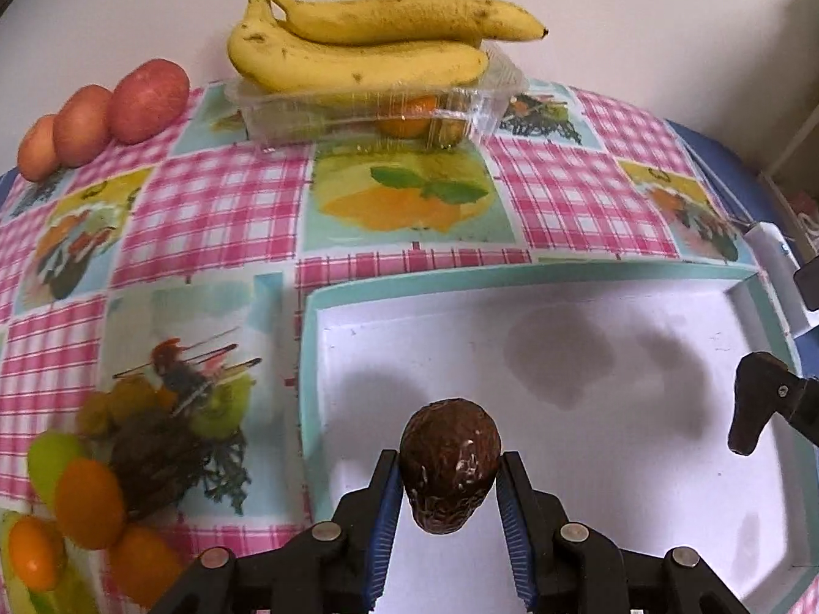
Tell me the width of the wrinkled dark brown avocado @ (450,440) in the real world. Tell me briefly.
It measures about 0.029 meters.

